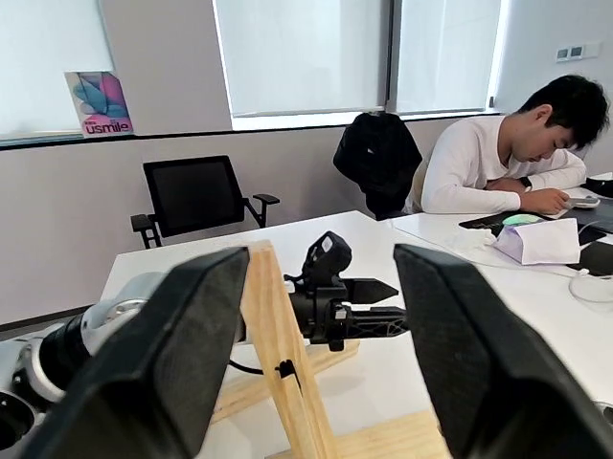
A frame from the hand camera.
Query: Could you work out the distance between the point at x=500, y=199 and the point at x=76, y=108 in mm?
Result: 1785 millimeters
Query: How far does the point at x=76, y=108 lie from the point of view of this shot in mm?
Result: 1349 millimeters
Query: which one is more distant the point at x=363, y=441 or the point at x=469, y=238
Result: The point at x=469, y=238
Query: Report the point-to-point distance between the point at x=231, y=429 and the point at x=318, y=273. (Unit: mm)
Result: 188 millimeters
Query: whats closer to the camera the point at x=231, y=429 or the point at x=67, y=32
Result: The point at x=231, y=429
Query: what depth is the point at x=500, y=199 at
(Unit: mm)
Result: 830 millimeters
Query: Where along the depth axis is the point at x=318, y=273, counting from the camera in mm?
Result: 297 millimeters
